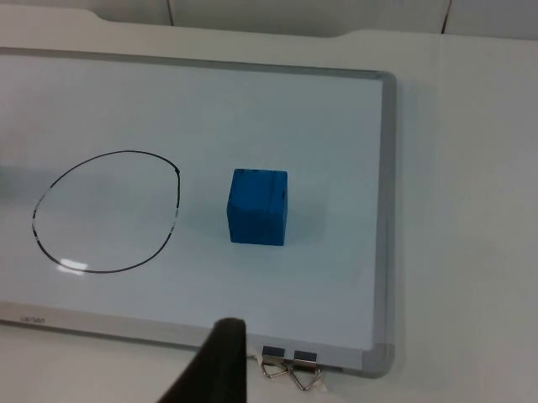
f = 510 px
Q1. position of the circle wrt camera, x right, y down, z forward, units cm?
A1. (-15.9, -0.4, 50.0)

